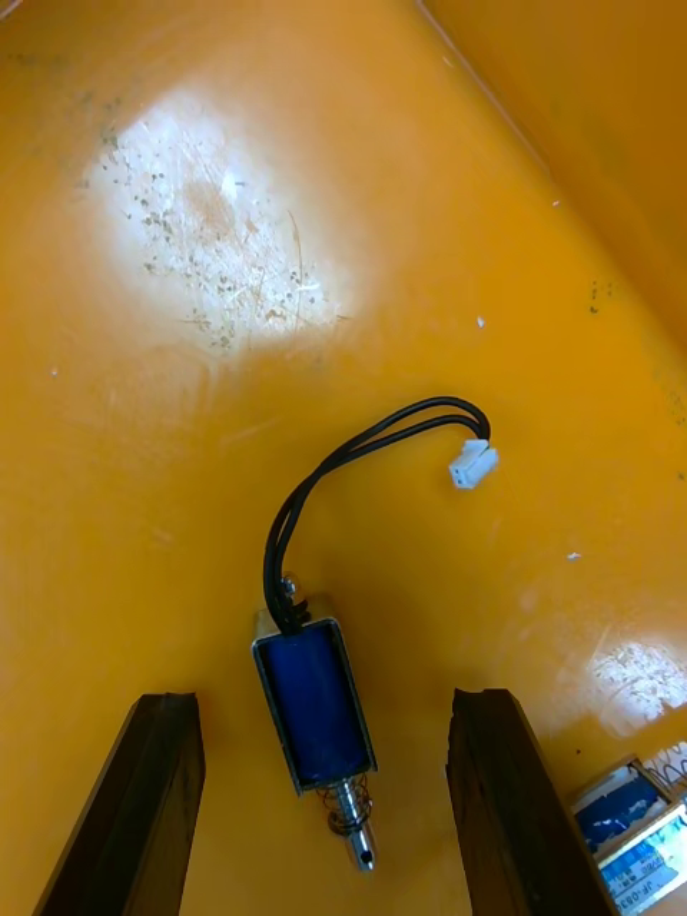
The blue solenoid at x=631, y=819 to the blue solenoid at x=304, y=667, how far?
0.069m.

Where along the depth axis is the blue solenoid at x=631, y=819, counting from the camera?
0.104m.

